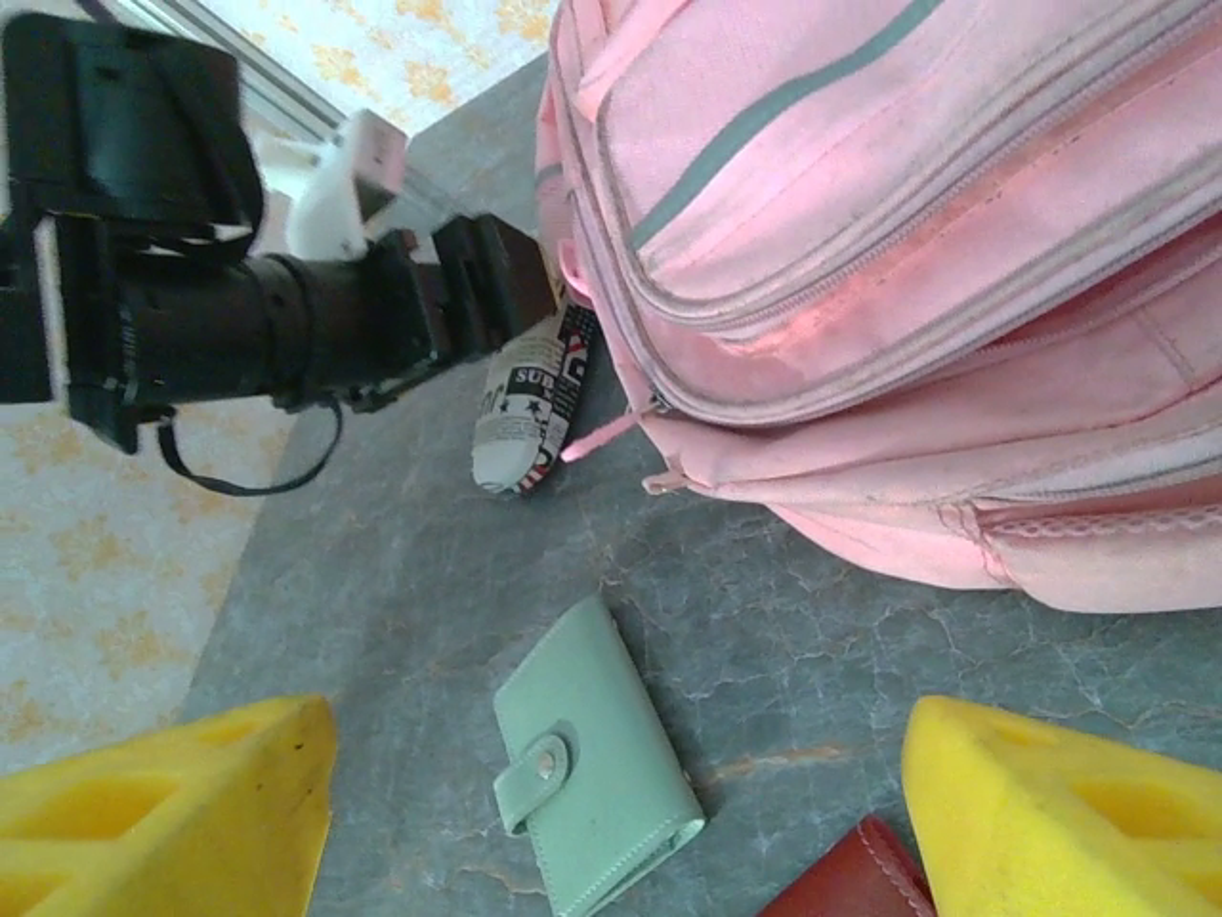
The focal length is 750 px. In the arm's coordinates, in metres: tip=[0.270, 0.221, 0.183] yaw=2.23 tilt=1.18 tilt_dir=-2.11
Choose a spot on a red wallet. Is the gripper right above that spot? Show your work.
Red wallet: pixel (867, 877)
Going straight down, the gripper lands at: (1036, 838)
Gap right in the image ≈ -0.043 m
Gap up in the image ≈ -0.008 m
Image right, in the arm's axes = (cos(yaw), sin(yaw)) = (cos(2.23), sin(2.23)) = (-0.612, 0.790)
Image up, in the arm's axes = (-sin(yaw), cos(yaw)) = (-0.790, -0.612)
Move = gap right * image right + gap up * image up = -0.043 * (-0.612, 0.790) + (-0.008) * (-0.790, -0.612) = (0.033, -0.029) m
Target = tip + move = (0.270, 0.221) + (0.033, -0.029) = (0.303, 0.192) m
Length of the move = sqrt(0.033^2 + (-0.029)^2) = 0.044 m
Lined up (within 0.02 m)? 0.044 >= 0.02, so no
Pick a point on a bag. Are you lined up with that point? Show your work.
Bag: pixel (892, 247)
Going straight down, the gripper lands at: (1036, 838)
Gap right in the image ≈ 0.030 m, ignoring height (the point only appears left of the landing spot because of the viewpoint)
Gap up in the image ≈ 0.127 m
Image right, in the arm's axes = (cos(yaw), sin(yaw)) = (cos(2.23), sin(2.23)) = (-0.612, 0.790)
Image up, in the arm's axes = (-sin(yaw), cos(yaw)) = (-0.790, -0.612)
Move = gap right * image right + gap up * image up = 0.030 * (-0.612, 0.790) + 0.127 * (-0.790, -0.612) = (-0.119, -0.054) m
Target = tip + move = (0.270, 0.221) + (-0.119, -0.054) = (0.151, 0.167) m
Length of the move = sqrt((-0.119)^2 + (-0.054)^2) = 0.131 m
Lined up (within 0.02 m)? 0.131 >= 0.02, so no
